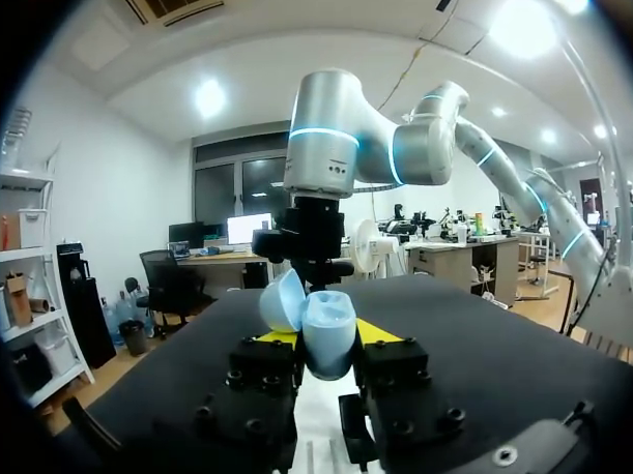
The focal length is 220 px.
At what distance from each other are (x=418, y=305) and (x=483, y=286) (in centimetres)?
164.1

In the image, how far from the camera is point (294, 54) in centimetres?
151.6

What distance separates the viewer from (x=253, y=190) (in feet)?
9.496

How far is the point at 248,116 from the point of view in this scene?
98.06 inches

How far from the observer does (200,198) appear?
292.5 centimetres

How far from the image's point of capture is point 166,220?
248.2cm

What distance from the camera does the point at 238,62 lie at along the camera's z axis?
1.506 meters

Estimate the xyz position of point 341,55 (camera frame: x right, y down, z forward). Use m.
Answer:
(0.210, -1.758, 1.552)

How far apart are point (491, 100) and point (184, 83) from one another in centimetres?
373.2

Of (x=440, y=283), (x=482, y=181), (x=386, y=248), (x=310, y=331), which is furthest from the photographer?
(x=482, y=181)

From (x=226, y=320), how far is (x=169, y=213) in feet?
9.439

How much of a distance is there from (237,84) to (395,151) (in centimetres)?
240.7

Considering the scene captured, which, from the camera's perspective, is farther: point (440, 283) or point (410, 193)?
point (410, 193)

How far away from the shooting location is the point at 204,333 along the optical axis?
1.175ft

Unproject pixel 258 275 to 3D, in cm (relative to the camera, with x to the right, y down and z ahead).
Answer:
(-59.7, 39.6, 216.0)

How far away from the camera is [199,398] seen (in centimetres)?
17.3

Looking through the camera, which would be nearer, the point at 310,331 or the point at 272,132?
the point at 310,331

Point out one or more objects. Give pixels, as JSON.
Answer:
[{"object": "open blue earbud case", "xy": [327, 326]}]
